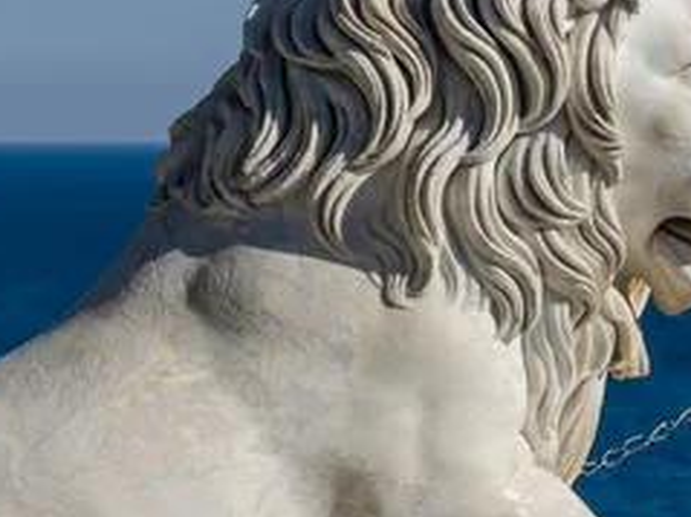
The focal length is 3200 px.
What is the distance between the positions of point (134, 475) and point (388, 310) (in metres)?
0.52

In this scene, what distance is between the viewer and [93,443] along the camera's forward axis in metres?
5.34

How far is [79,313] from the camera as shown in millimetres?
5581

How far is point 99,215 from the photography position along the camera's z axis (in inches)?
2982

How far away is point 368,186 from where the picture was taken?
5.47 metres

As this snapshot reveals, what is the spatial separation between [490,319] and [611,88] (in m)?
0.45

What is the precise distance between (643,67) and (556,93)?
23 centimetres

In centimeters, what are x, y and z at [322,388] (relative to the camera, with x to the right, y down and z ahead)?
(-4, 22, 544)

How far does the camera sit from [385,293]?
18.0 ft

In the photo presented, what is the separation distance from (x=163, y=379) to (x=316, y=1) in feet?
2.29

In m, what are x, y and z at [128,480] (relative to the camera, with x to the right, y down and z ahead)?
(-0.36, 0.37, 5.33)

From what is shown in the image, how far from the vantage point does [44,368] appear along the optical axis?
544cm

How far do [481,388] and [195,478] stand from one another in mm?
526

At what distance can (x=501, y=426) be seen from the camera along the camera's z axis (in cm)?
554

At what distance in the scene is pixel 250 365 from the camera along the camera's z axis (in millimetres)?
5444

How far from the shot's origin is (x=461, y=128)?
17.9 ft

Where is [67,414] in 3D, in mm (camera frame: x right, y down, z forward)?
(-465, 262, 5359)

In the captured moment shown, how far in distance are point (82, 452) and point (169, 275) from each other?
14.9 inches
